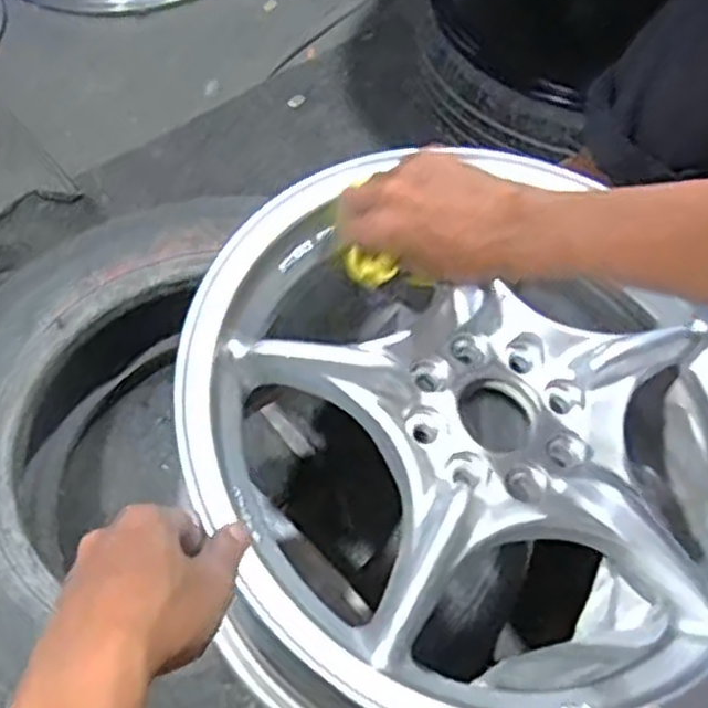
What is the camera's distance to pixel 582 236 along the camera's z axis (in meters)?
0.464

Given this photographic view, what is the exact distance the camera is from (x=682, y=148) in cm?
77.2

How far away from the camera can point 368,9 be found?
1267 mm

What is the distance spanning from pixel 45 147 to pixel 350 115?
0.421m

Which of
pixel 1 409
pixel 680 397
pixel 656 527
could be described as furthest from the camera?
pixel 1 409

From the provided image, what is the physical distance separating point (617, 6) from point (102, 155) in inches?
27.42

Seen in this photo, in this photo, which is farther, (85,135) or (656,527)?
(85,135)

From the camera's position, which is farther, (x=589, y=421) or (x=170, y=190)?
(x=170, y=190)

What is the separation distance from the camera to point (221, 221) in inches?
33.75

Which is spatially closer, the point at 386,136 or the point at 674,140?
the point at 674,140

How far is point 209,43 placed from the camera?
50.60 inches

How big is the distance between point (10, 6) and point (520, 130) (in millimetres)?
843

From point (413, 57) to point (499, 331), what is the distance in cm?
66.9

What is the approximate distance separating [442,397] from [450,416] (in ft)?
0.046

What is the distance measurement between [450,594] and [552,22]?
0.660 meters

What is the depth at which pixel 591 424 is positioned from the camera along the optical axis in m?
0.562

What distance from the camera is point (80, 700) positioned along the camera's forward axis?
0.942ft

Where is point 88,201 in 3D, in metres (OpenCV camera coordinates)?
(-0.349, -0.201, 1.092)

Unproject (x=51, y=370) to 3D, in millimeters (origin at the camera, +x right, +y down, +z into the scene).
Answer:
(-279, 15, 769)

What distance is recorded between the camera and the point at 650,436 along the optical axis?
26.86 inches

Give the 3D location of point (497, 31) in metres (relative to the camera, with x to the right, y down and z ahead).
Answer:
(0.174, -0.391, 1.005)

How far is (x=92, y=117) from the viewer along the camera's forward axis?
118.8 cm

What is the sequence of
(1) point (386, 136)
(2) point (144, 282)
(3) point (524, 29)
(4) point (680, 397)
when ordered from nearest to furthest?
1. (4) point (680, 397)
2. (2) point (144, 282)
3. (3) point (524, 29)
4. (1) point (386, 136)
